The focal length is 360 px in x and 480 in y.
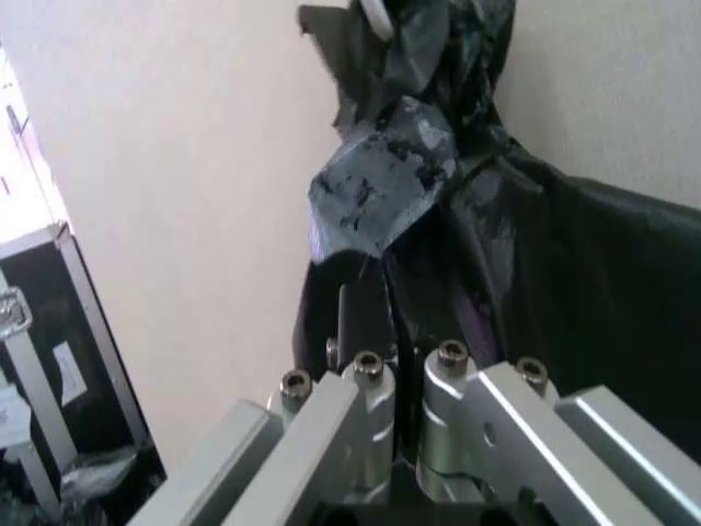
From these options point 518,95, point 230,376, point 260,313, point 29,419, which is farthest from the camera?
point 29,419

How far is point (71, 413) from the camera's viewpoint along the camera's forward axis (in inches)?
34.22

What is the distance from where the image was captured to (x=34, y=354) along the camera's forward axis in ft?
2.698

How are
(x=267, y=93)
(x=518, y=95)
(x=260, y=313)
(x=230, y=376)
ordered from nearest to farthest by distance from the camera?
(x=518, y=95), (x=267, y=93), (x=260, y=313), (x=230, y=376)

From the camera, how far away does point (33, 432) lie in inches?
32.14

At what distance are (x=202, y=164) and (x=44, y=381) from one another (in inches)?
33.14

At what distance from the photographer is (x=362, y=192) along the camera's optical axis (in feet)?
0.400

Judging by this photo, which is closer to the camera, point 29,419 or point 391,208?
point 391,208

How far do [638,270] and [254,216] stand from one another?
0.231 metres

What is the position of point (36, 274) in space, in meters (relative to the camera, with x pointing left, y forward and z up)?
(0.727, 0.829, -0.017)

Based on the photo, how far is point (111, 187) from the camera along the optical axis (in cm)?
42.6

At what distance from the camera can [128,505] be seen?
66.6cm

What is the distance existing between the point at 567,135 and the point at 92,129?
1.568ft

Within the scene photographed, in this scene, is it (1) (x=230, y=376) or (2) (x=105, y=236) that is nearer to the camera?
(1) (x=230, y=376)

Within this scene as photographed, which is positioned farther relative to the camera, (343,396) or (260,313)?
(260,313)

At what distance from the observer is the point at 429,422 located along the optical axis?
0.088 m

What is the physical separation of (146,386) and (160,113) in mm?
364

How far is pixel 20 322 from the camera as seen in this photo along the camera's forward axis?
0.807 meters

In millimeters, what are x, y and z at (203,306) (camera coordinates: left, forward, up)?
(147, 365, -32)

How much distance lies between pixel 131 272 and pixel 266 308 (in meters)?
0.261

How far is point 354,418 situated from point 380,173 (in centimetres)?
6.6

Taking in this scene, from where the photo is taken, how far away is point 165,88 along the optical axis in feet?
0.986

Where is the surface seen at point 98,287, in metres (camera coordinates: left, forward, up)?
(0.383, 0.546, -0.026)
